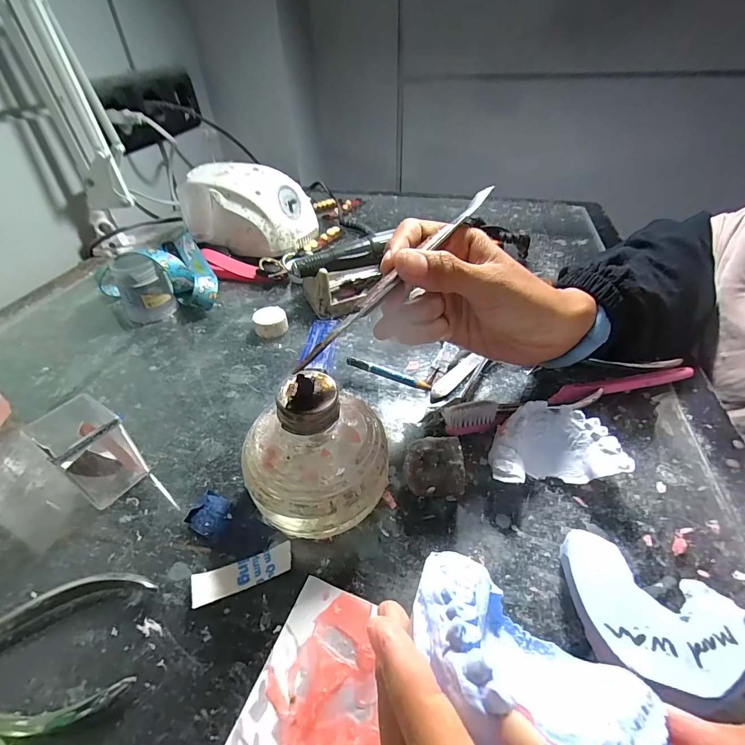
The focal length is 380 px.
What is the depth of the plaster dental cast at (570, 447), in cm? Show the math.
Opposite edges: (488, 461), (635, 463)
Real span ≈ 8.6 cm
Span in the image = √((635 − 488)² + (463 − 461)²) = 147 px
Depth = focal length × real span ÷ span in the image = 380 × 8.6 ÷ 147 = 22.2 cm
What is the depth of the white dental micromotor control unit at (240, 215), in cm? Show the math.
Opposite edges: (181, 211), (315, 211)
Real span ≈ 15.6 cm
Span in the image = 315 − 181 = 134 px
Depth = focal length × real span ÷ span in the image = 380 × 15.6 ÷ 134 = 44.2 cm
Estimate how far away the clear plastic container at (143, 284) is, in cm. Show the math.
Opposite edges: (130, 252), (156, 322)
Real span ≈ 6.9 cm
Span in the image = √((156 − 130)² + (322 − 252)²) = 75 px
Depth = focal length × real span ÷ span in the image = 380 × 6.9 ÷ 75 = 35.0 cm
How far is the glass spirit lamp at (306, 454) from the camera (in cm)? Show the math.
Opposite edges: (314, 370), (314, 539)
Real span ≈ 8.7 cm
Span in the image = 539 − 370 = 169 px
Depth = focal length × real span ÷ span in the image = 380 × 8.7 ÷ 169 = 19.6 cm
